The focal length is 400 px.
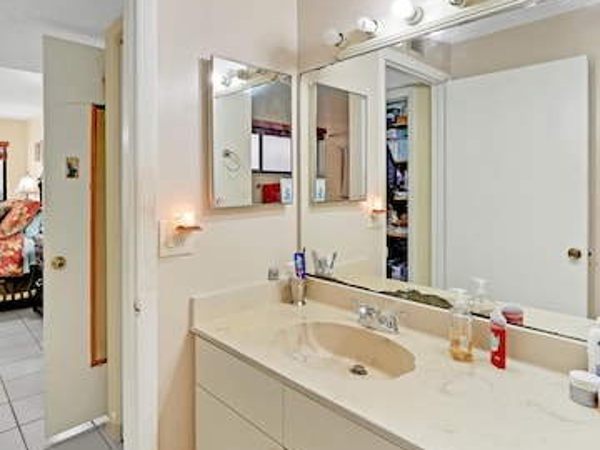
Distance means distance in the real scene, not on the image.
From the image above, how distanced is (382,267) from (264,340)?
0.56 meters

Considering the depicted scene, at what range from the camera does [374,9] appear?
5.01ft

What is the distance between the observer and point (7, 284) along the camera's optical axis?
166 inches

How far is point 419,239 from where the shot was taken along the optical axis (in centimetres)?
157

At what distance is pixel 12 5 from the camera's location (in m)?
2.07

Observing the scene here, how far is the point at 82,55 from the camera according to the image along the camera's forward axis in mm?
2046

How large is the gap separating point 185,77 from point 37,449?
2.05 m

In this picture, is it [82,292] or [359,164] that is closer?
[359,164]

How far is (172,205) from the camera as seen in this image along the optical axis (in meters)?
1.44

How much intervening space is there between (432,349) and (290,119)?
1.08 meters

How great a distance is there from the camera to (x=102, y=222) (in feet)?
7.31

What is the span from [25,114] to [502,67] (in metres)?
7.04

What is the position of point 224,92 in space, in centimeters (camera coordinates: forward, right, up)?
(152, -30, 53)

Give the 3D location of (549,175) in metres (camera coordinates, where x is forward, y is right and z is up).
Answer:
(1.24, 0.74, 0.16)

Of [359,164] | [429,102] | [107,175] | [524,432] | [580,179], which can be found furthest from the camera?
[107,175]

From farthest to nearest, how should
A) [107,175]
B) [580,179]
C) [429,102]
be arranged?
[107,175]
[429,102]
[580,179]

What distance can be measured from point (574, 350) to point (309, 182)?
1114mm

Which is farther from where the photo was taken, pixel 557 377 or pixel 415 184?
pixel 415 184

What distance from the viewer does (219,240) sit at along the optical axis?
1.60 meters

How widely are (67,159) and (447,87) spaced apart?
187cm

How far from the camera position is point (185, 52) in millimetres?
1405

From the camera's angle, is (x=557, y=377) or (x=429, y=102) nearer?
(x=557, y=377)

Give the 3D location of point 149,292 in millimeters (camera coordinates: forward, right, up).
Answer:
(1404, -524, -220)
